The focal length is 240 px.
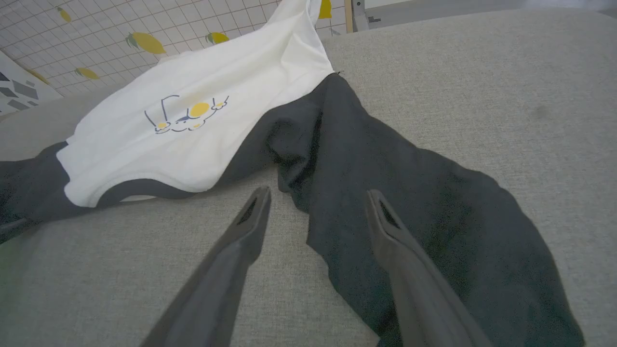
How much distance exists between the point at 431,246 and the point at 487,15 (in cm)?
31.5

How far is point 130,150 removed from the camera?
242mm

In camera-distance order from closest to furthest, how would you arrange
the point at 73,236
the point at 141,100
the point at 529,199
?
the point at 529,199
the point at 73,236
the point at 141,100

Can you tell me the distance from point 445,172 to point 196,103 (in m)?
0.260

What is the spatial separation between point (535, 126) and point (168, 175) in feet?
0.966

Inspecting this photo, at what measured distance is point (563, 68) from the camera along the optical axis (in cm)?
21.3

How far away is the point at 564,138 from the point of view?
175 millimetres

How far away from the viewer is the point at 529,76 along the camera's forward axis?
0.212 m

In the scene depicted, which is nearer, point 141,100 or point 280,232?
point 280,232

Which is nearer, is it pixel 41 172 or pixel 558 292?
pixel 558 292

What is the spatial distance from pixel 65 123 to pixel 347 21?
0.748 metres

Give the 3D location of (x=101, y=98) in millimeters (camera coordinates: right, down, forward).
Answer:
(-317, -115, 353)

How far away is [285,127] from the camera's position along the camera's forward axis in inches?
6.94

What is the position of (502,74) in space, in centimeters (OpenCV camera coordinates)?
(18.3, -9.3, 21.8)

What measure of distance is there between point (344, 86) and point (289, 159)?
85mm

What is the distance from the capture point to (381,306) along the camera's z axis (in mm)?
134

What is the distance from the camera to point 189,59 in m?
0.295

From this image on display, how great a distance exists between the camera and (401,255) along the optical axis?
0.073 m

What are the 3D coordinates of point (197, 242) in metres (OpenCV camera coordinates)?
(-0.085, 0.053, 0.182)

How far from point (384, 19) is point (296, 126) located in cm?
96.4

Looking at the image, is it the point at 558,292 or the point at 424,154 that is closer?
the point at 558,292

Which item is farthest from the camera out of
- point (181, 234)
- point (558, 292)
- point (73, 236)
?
point (73, 236)

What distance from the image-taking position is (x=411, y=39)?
0.277 meters
